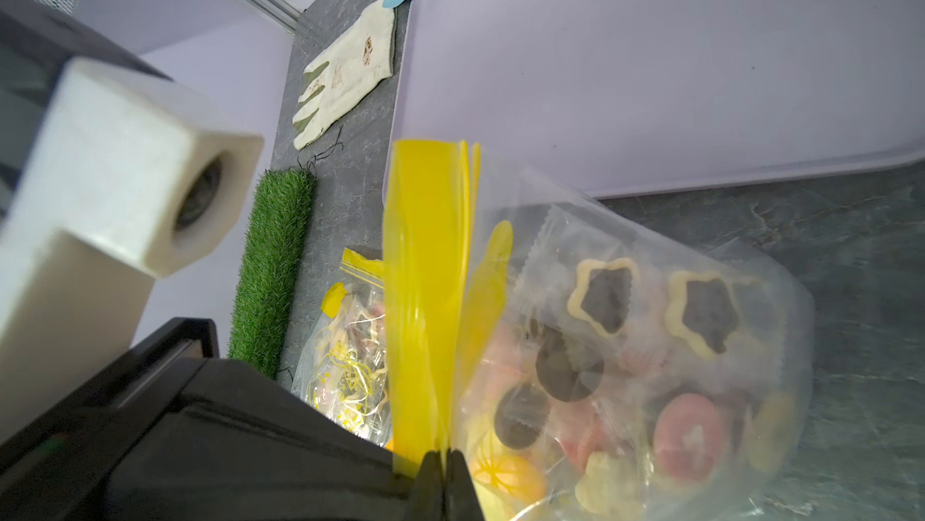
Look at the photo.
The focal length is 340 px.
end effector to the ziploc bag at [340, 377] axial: 20 cm
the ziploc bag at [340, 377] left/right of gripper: left
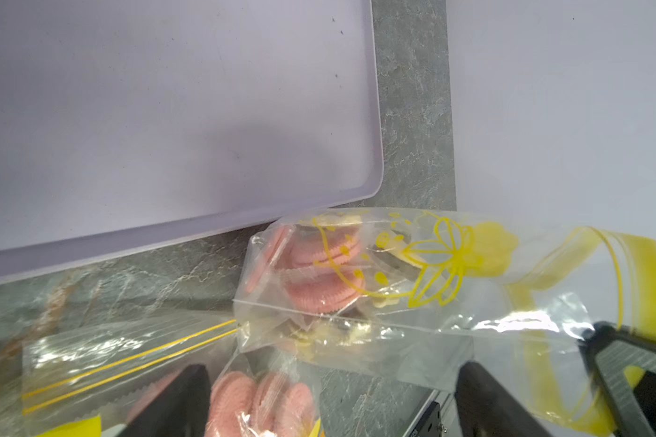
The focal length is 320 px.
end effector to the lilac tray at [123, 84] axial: 11 cm
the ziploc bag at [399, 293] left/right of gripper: right
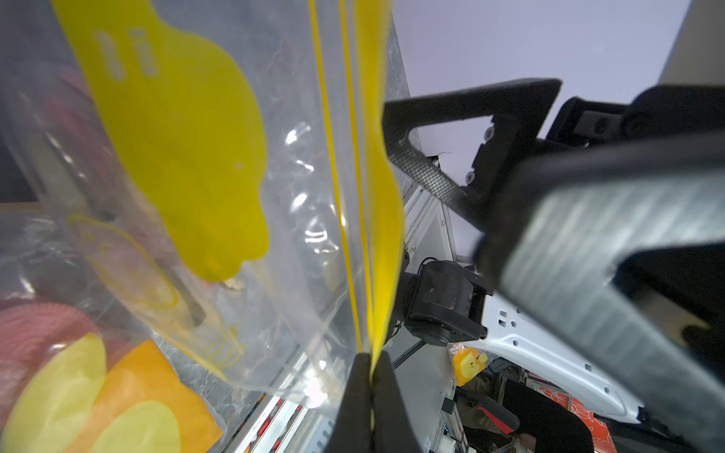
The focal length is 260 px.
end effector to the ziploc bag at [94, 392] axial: 1 cm
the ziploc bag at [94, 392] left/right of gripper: left
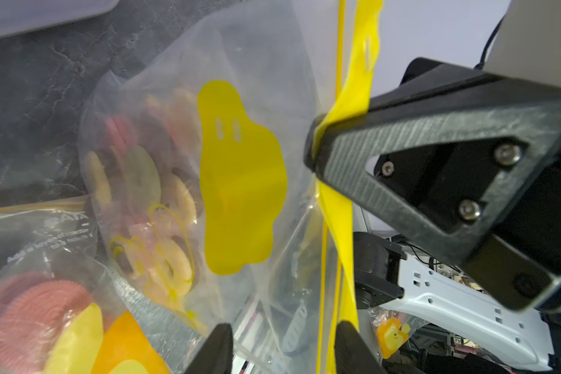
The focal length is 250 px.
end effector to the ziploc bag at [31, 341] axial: 2 cm
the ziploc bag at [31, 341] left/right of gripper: left
